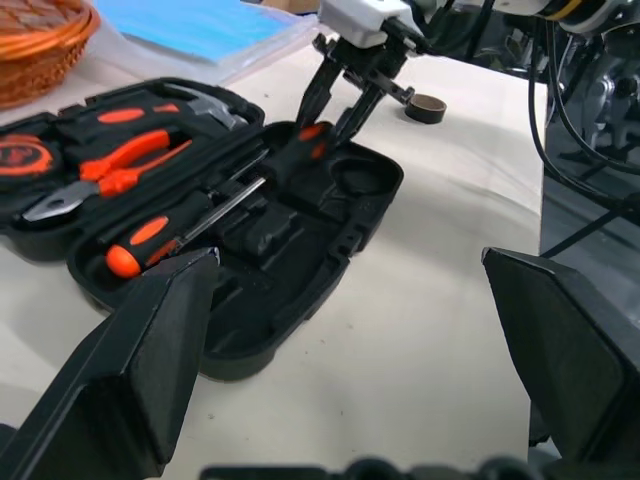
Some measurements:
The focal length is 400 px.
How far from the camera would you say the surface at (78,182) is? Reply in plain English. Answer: Along the camera's viewing axis, the surface at (78,182) is 26.1 centimetres out.
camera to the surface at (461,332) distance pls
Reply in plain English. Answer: The surface at (461,332) has a depth from the camera of 24.1 centimetres.
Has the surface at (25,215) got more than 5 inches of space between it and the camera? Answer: Yes.
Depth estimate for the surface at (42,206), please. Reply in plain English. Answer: Relative to the camera, the surface at (42,206) sits at a depth of 24.1 centimetres.
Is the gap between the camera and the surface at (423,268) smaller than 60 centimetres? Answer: Yes.
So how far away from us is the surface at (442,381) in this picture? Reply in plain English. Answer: The depth of the surface at (442,381) is 21.5 centimetres.
